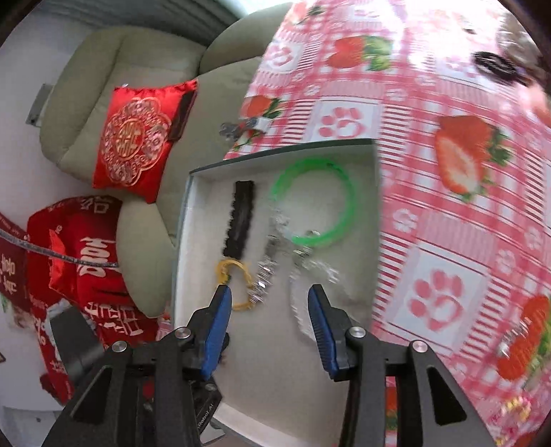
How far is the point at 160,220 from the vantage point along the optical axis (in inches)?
21.89

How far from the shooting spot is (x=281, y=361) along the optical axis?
17.5cm

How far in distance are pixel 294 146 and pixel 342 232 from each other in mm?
81

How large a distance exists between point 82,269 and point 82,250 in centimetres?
14.8

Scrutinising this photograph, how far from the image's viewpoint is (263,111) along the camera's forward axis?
259 mm

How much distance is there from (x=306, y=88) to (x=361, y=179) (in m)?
0.14

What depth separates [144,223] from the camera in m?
0.57

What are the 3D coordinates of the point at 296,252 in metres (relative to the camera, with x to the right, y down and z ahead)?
(0.018, 0.025, 0.187)

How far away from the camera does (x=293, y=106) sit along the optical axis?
0.763 ft

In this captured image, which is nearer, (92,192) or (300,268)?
(300,268)

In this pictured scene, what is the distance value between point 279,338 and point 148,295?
0.46m

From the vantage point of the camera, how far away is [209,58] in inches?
24.36

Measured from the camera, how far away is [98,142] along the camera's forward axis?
2.084 feet

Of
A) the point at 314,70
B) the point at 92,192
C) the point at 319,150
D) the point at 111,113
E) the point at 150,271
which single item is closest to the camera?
the point at 319,150

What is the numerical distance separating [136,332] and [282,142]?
0.89 m

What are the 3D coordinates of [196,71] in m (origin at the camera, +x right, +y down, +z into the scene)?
(-0.318, -0.633, 0.708)

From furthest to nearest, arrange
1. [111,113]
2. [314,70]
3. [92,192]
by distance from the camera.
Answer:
[92,192]
[111,113]
[314,70]

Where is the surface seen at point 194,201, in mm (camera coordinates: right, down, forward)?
(-98, -27, 255)

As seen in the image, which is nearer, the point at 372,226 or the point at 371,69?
the point at 372,226

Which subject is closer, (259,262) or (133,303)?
(259,262)

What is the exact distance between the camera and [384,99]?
0.566ft

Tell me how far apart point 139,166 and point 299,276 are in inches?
24.96

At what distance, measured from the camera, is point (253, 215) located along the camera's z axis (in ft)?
0.72
